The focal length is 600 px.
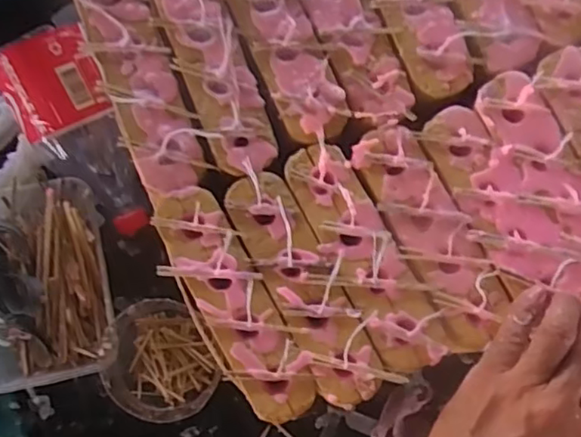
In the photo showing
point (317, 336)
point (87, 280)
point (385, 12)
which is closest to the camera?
point (317, 336)

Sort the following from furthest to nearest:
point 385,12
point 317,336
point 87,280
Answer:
point 87,280, point 385,12, point 317,336

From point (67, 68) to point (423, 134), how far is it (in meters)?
0.298

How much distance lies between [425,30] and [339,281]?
18.1 centimetres

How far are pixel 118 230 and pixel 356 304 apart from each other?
0.928ft

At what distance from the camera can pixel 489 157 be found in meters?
0.409

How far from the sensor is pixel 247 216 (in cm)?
39.5

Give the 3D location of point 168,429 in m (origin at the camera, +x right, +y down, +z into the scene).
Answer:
(-0.116, 0.204, 0.559)

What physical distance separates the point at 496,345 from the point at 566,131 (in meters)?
0.158

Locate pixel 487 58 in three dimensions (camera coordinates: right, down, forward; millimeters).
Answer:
(136, -107, 425)

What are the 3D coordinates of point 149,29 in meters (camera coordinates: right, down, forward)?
(-0.091, -0.120, 0.416)

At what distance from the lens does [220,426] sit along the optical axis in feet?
1.835

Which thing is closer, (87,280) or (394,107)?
(394,107)

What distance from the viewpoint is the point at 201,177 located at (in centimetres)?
40.2

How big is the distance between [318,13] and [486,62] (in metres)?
0.119

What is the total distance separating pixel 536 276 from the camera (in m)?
0.391

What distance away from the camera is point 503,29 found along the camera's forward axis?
42.4 cm

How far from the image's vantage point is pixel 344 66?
42.2cm

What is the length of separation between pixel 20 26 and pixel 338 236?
57.4 cm

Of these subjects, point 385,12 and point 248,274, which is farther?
point 385,12

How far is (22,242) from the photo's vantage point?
531mm

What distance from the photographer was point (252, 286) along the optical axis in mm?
384

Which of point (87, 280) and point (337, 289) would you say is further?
point (87, 280)
